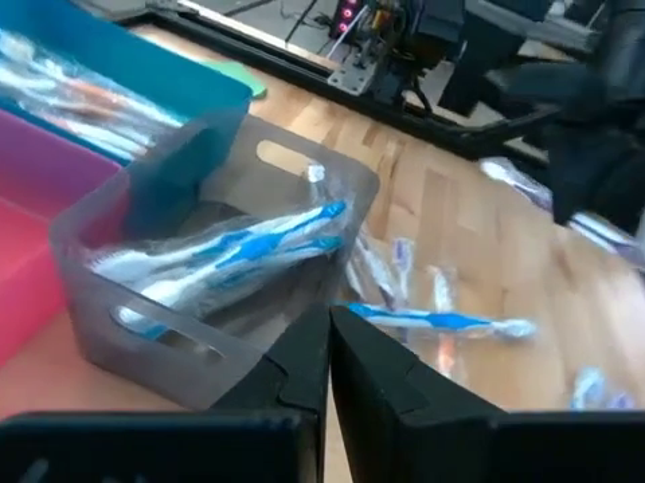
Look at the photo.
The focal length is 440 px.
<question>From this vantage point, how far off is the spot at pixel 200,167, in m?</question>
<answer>I'd estimate 0.335 meters.</answer>
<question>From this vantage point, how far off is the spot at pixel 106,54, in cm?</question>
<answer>It's 41.7 centimeters away.</answer>
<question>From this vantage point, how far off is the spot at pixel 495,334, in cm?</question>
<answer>Roughly 35.9 centimeters.</answer>
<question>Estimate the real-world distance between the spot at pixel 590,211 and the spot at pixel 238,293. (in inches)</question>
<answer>Around 11.4 inches.</answer>
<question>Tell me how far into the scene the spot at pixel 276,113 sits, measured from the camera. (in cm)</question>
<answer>53.9 centimeters or so.</answer>
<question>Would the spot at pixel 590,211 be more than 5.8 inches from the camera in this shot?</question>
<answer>yep</answer>
